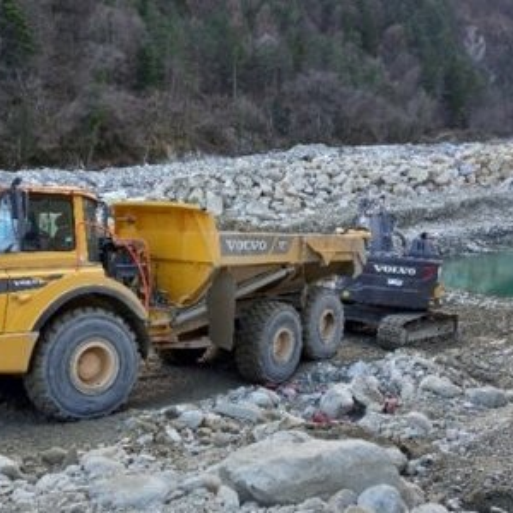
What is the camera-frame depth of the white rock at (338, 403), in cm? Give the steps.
Opposite edges: (318, 401), (354, 401)
Real size across the line of sight ≈ 30.2 cm
Apparent size = 354 - 318 = 36 px
Focal length ≈ 960 px
Depth = focal length × real size / apparent size = 960 × 30.2 / 36 = 805.3 cm
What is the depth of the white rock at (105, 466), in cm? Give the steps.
Opposite edges: (83, 471), (122, 464)
Real size across the line of sight ≈ 25.1 cm
Apparent size = √((122 - 83)² + (471 - 464)²) = 40 px
Depth = focal length × real size / apparent size = 960 × 25.1 / 40 = 602.4 cm
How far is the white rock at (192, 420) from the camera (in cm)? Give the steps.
Opposite edges: (176, 419), (204, 419)
Real size across the line of sight ≈ 21.3 cm
Apparent size = 204 - 176 = 28 px
Depth = focal length × real size / apparent size = 960 × 21.3 / 28 = 730.3 cm
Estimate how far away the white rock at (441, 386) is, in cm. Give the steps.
Opposite edges: (422, 379), (461, 393)
Real size across the line of sight ≈ 37.9 cm
Apparent size = √((461 - 422)² + (393 - 379)²) = 41 px
Depth = focal length × real size / apparent size = 960 × 37.9 / 41 = 887.4 cm
